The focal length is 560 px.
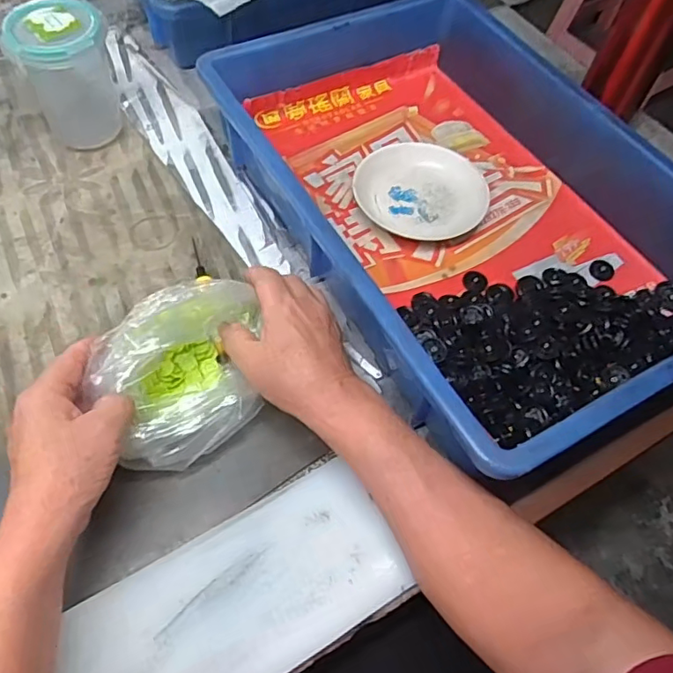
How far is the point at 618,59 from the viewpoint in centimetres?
52.1

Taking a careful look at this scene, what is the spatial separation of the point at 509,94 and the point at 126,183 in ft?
1.23

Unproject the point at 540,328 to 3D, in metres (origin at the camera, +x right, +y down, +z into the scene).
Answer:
(0.153, -0.006, 0.431)

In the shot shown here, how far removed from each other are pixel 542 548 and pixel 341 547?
117mm

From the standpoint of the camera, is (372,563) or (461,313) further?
(461,313)

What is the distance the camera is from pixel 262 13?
2.066 feet

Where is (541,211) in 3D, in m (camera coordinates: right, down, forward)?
(0.183, -0.112, 0.517)

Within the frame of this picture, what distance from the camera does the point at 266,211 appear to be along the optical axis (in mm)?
499

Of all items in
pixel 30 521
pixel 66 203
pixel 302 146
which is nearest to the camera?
pixel 30 521

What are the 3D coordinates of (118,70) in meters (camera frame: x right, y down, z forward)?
(-0.229, -0.278, 0.580)

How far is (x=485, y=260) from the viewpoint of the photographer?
47.9cm

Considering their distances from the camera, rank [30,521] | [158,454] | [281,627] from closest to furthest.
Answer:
[30,521], [281,627], [158,454]

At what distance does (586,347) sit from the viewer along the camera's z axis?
1.386 feet

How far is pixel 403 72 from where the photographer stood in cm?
60.2

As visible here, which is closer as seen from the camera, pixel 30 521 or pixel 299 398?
pixel 30 521

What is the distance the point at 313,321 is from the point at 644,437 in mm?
258

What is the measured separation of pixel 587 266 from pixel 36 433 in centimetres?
43.4

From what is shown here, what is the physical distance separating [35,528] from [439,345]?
0.28 meters

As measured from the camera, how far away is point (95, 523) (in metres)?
0.35

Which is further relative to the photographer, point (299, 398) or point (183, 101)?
point (183, 101)

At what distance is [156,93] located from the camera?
56.4 centimetres

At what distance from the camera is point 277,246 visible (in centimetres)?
48.4

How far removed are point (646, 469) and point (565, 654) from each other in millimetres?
862
